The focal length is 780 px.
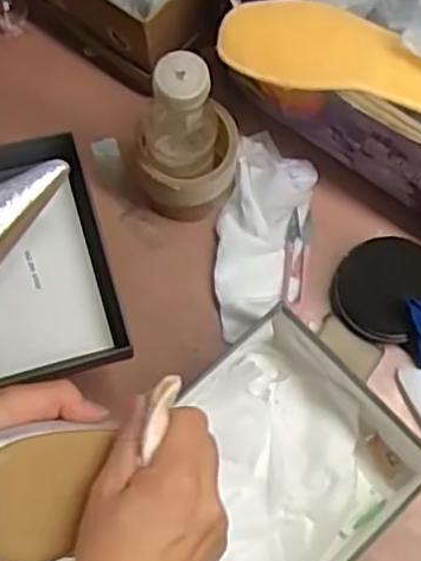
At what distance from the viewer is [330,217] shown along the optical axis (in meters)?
0.725

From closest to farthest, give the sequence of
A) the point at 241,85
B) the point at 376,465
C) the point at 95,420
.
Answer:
the point at 95,420 < the point at 376,465 < the point at 241,85

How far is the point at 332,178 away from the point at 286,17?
0.182 m

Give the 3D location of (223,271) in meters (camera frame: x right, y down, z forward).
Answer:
(0.012, -0.008, 0.693)

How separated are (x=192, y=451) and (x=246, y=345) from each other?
0.220 m

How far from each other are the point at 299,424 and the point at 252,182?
0.720ft

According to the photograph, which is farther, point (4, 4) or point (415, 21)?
point (4, 4)

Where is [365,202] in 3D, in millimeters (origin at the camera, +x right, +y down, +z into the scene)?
(147, -74, 731)

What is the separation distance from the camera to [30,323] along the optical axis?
1.940 feet

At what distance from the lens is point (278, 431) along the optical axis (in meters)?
0.646

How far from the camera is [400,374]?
67.3 centimetres

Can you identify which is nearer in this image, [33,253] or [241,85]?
[33,253]

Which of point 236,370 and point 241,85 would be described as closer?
point 236,370

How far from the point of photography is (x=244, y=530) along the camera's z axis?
61.7 centimetres

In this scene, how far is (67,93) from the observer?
74.8 centimetres

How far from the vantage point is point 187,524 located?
398mm

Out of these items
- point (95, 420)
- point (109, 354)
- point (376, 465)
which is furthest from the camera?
point (376, 465)

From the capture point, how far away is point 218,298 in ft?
2.245

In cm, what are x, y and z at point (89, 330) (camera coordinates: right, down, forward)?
(-9.2, 3.8, 59.4)

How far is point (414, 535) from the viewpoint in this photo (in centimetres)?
63.2

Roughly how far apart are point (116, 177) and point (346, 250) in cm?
22.4

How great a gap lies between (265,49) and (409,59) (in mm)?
114

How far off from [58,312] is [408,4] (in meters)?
0.375
